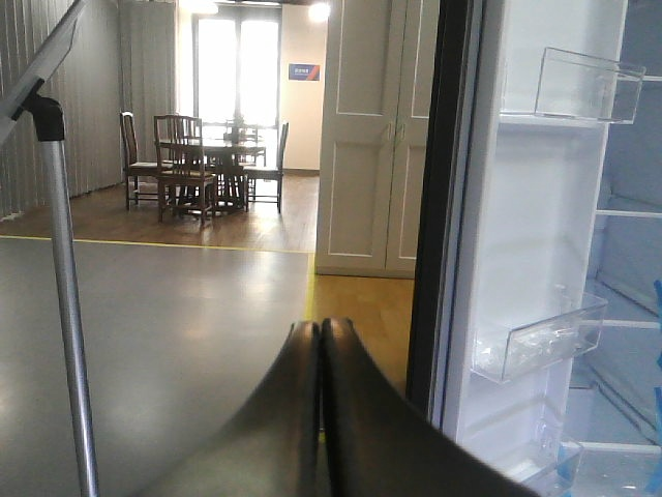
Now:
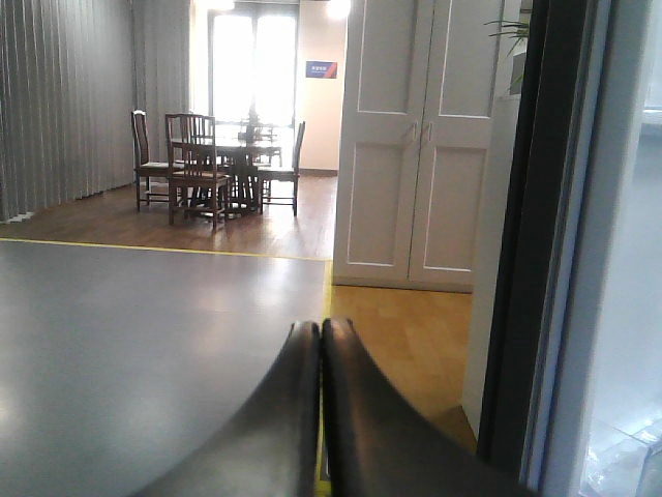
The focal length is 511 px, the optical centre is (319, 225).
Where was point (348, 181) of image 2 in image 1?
[328, 179]
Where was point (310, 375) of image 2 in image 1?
on the gripper
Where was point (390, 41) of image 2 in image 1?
[366, 49]
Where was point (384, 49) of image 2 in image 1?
[360, 55]
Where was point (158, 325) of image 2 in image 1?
[154, 311]
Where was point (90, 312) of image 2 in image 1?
[89, 300]
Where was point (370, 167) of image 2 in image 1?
[349, 164]
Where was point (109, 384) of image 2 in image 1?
[112, 360]
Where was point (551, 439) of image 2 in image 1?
[451, 336]
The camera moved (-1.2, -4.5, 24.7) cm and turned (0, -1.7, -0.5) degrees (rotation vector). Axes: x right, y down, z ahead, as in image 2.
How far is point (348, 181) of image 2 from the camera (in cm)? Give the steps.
In image 1: (328, 179)
Lens distortion: small
Without the rotation = (328, 179) rotated by (0, 1.7, 0.5) degrees = (344, 179)
Disparity in x = 344 - 348 = -4 px, too small to triangulate
Estimated depth ≈ 331.7 cm
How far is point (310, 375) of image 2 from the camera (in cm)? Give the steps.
In image 1: it moves with the camera, so can't triangulate
Estimated depth ≈ 9.0 cm
